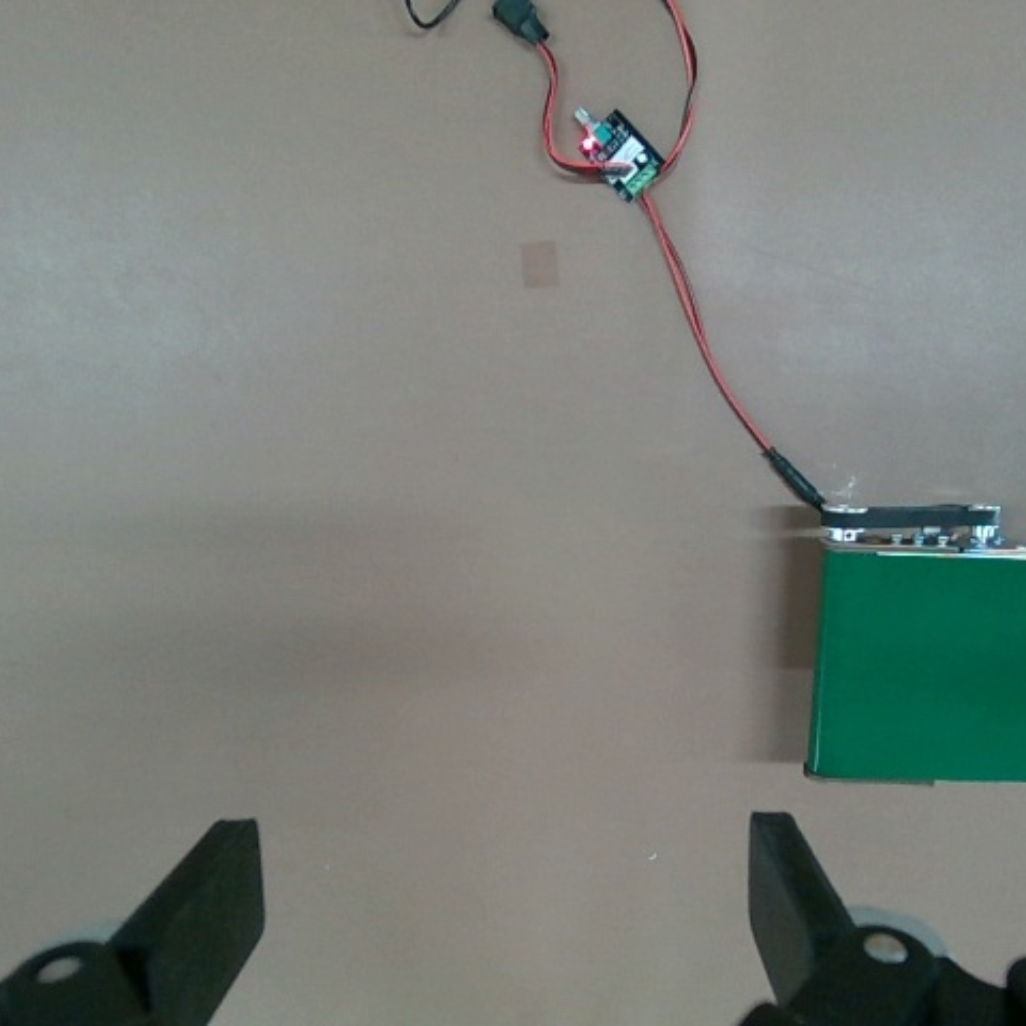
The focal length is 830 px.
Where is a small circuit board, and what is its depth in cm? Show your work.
Location: (614, 144)
Edge pixels: (578, 109), (648, 184)
Span in the image = √((648 − 578)² + (184 − 109)²) = 103 px
Actual span ≈ 6.7 cm
Depth = focal length × actual span ÷ span in the image = 830 × 6.7 ÷ 103 = 54.0 cm
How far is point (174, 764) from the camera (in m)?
0.620
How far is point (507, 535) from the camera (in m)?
0.586
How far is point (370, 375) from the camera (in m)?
0.571
